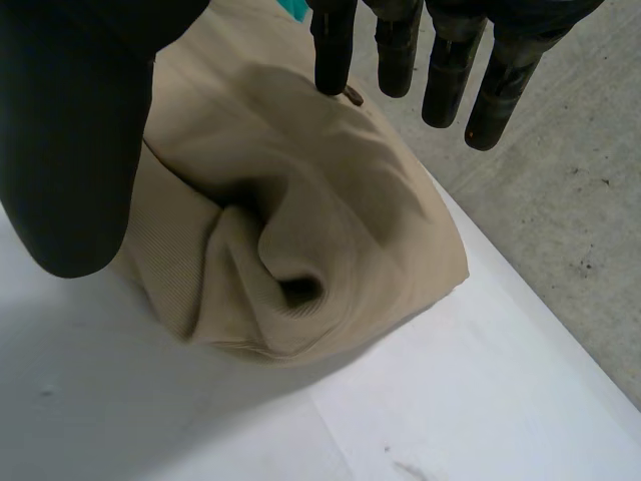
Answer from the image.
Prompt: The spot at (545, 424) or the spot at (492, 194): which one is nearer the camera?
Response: spot at (545, 424)

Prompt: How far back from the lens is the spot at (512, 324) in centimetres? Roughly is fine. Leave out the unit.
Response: 37

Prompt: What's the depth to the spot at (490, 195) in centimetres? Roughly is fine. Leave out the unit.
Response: 62

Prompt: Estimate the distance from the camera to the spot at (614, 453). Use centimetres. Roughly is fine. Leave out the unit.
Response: 32

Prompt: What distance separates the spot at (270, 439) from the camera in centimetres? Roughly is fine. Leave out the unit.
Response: 12

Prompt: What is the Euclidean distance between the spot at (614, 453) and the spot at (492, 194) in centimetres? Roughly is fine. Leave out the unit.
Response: 39

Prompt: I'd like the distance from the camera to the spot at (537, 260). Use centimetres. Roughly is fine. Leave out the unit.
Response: 58

